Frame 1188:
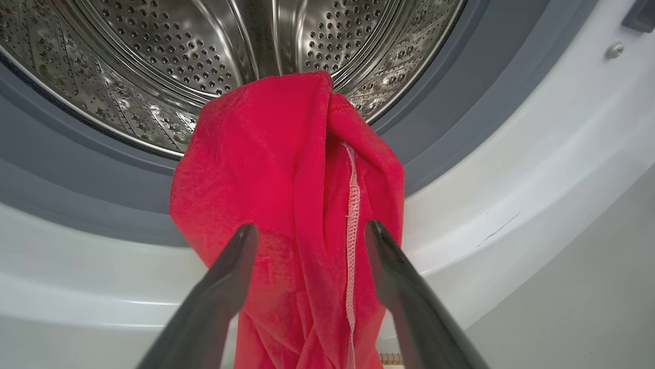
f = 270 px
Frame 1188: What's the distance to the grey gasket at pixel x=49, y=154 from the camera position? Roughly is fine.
13 cm

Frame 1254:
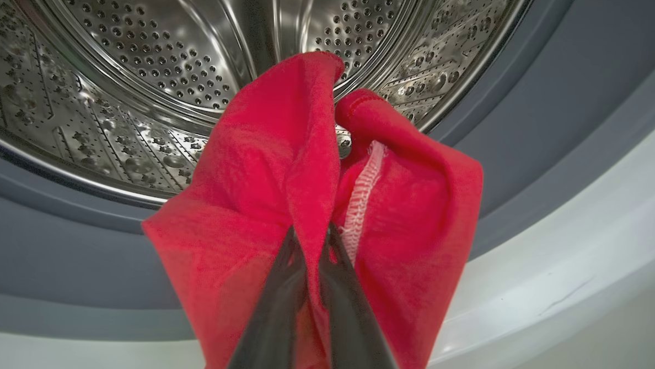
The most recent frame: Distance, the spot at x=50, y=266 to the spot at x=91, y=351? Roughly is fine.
4 cm

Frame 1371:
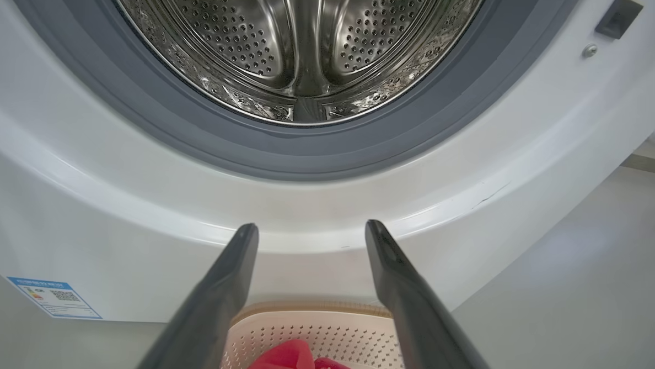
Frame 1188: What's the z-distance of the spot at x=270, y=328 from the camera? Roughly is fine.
15 cm

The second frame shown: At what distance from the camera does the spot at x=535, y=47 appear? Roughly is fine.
11 cm

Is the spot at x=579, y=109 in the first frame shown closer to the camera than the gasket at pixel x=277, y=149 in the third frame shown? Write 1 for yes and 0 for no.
1

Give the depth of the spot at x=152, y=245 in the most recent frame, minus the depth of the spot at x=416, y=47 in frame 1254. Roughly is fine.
-11 cm

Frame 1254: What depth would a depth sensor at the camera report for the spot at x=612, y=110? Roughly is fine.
8 cm

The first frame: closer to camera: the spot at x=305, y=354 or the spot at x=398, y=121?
the spot at x=305, y=354

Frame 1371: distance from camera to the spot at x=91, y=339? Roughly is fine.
34 cm

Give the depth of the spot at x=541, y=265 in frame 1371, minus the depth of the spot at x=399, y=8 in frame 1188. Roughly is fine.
24 cm

